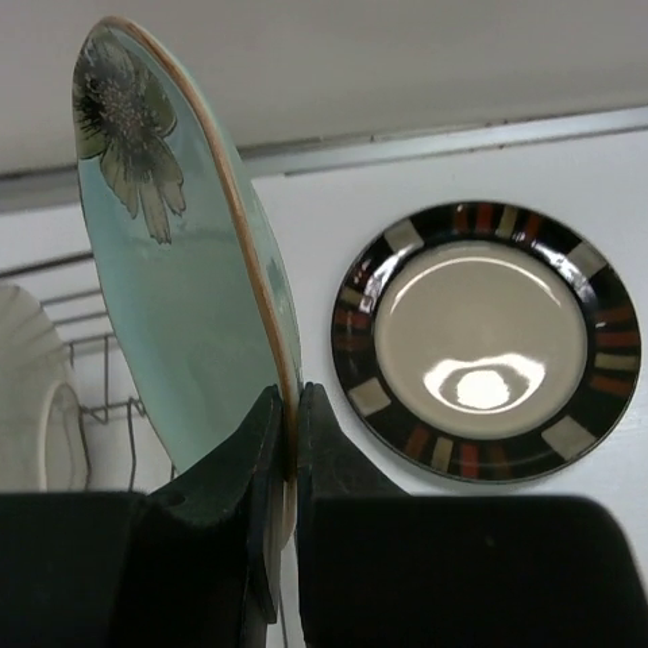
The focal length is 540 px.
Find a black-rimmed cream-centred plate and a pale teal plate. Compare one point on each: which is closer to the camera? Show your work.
Black-rimmed cream-centred plate: at (483, 336), depth: about 41.5 cm
Pale teal plate: at (193, 280), depth: about 17.9 cm
Compare the depths: 17.9 < 41.5
Closer to the camera: pale teal plate
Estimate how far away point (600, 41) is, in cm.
43.7
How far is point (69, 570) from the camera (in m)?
0.031
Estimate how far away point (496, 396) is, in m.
0.399
